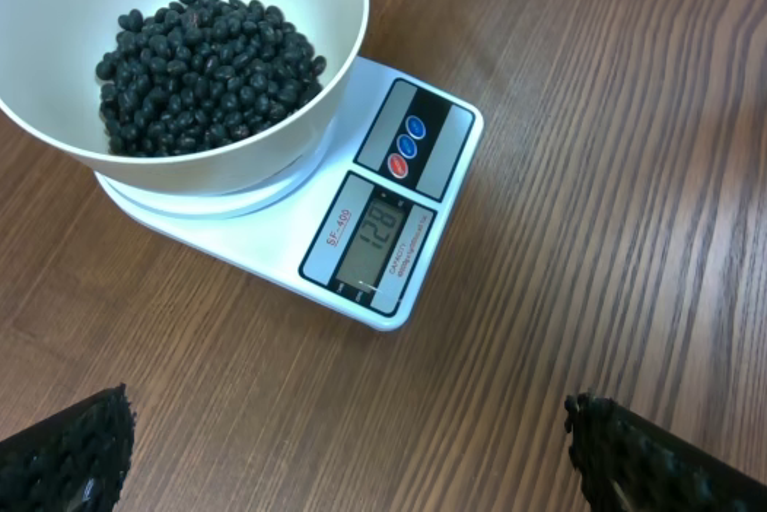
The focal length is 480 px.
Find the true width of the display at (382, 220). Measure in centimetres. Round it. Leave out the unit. 2
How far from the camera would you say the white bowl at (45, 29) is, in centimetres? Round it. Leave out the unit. 23
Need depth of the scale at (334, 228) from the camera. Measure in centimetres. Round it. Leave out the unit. 26
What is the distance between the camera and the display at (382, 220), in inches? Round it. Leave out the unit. 10
